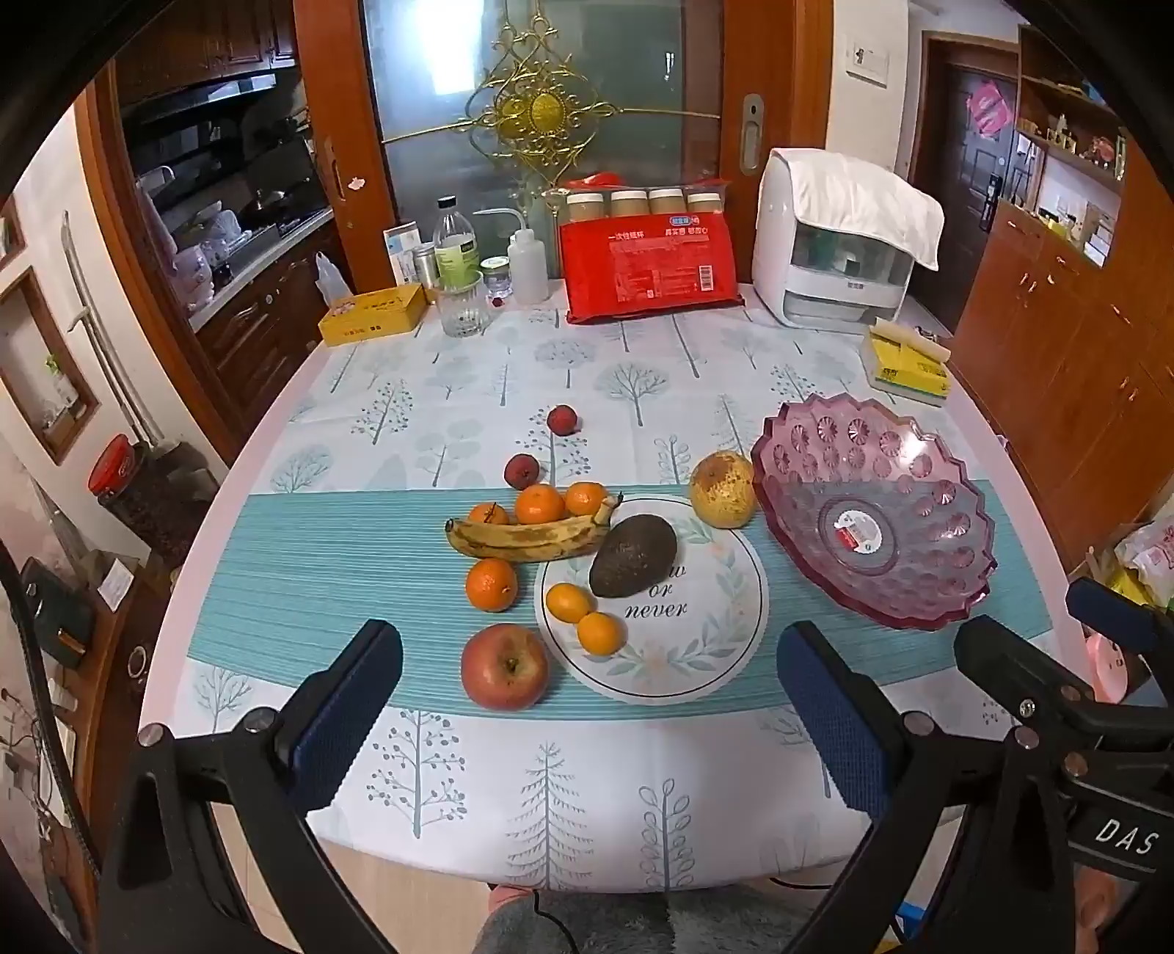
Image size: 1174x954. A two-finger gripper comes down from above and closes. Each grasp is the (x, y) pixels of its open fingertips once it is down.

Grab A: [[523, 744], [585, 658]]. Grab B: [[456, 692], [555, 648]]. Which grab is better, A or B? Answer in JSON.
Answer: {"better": "B", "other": "slips"}

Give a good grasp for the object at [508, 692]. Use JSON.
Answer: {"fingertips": [[458, 703], [554, 642]]}

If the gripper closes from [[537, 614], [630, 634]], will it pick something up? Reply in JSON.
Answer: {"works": true}

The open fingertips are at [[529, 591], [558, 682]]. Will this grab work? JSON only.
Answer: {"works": false, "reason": "slips"}

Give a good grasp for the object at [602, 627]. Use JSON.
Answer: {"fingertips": [[531, 612], [636, 635]]}

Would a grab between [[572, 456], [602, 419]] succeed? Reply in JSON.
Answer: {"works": false, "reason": "misses"}

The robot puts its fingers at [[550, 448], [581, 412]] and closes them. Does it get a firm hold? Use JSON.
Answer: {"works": true}

